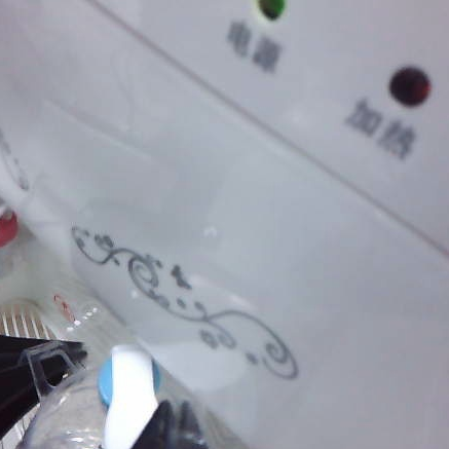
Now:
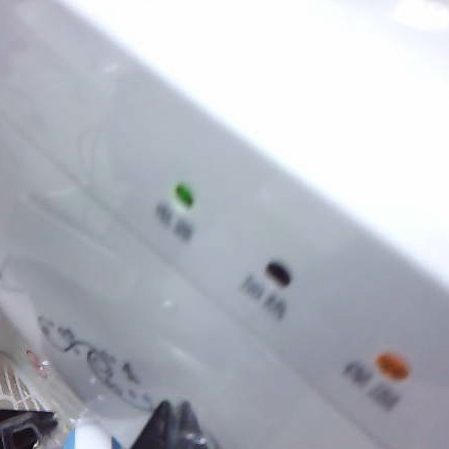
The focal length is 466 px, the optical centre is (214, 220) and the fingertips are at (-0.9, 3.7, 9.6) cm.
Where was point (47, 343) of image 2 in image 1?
[82, 258]
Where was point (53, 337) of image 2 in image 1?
[89, 249]
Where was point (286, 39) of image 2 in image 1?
out of view
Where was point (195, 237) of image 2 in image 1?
[285, 59]
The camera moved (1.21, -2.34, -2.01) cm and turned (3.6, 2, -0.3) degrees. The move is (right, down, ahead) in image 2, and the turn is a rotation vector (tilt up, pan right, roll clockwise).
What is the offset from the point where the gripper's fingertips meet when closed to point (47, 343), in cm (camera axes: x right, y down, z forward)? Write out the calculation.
Same point in image 1: (82, 258)
Lens distortion: small
With the camera's turn undone = (82, 258) rotated by (-3.6, -2, 0.3) degrees = (63, 287)
Parallax in y = 287 - 343 = -56 px
Pixels from centre = 287 - 220 = 67 px
Depth = (focal length · move down - pixels from centre · move ahead) / parallax = (466 · (-2.34) - 67 · (-2.01)) / (-56) = (-1090.44 - (-134.67)) / (-56) = -955.77 / (-56) = 17.1 cm
Right of the camera = (x - centre x) · depth / focal length = (47 - 214) · 17.1 / 466 = -6.1 cm
Down from the camera = (y - centre y) · depth / focal length = (343 - 220) · 17.1 / 466 = 4.5 cm
From the fingertips = (right, down, depth) - fingertips = (-6.1, 4.5, 17.1) - (-0.9, 3.7, 9.6) = (-5.2, 0.8, 7.5) cm
If I closed now, would that point be between the fingertips? no
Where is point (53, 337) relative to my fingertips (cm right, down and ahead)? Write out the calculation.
Same point in image 1: (89, 249)
Lens distortion: small
With the camera's turn undone = (89, 249) rotated by (-3.6, -2, 0.3) degrees = (70, 278)
Parallax in y = 278 - 337 = -59 px
Pixels from centre = 278 - 220 = 58 px
Depth = (focal length · move down - pixels from centre · move ahead) / parallax = (466 · (-2.34) - 58 · (-2.01)) / (-59) = (-1090.44 - (-116.58)) / (-59) = -973.86 / (-59) = 16.5 cm
Right of the camera = (x - centre x) · depth / focal length = (53 - 214) · 16.5 / 466 = -5.7 cm
Down from the camera = (y - centre y) · depth / focal length = (337 - 220) · 16.5 / 466 = 4.1 cm
From the fingertips = (right, down, depth) - fingertips = (-5.7, 4.1, 16.5) - (-0.9, 3.7, 9.6) = (-4.8, 0.4, 6.9) cm
If I closed now, would that point be between the fingertips? no
